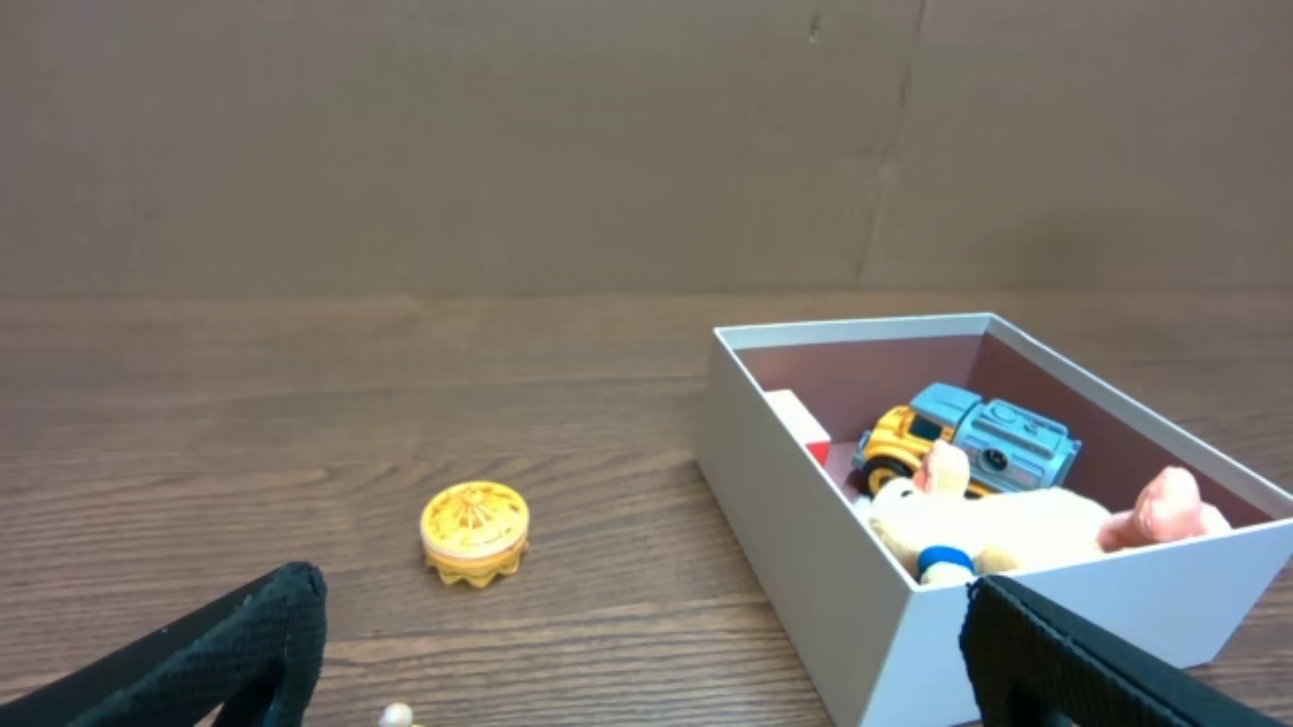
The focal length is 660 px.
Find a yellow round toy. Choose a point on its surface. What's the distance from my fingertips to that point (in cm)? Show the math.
Where the fingertips would meet: pixel (641, 598), depth ≈ 9.5 cm
Yellow round toy: pixel (473, 524), depth ≈ 31.5 cm
Ahead = object depth - fingertip depth = 31.5 - 9.5 = 22.0 cm
Right of the fingertips ≈ -8.3 cm
Down from the fingertips ≈ 4.2 cm
Total distance = √(ahead² + right² + down²) = √(22.0² + (-8.3)² + 4.2²) = 23.9 cm
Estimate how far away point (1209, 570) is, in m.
0.253
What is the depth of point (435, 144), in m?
0.532
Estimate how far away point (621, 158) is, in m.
0.567
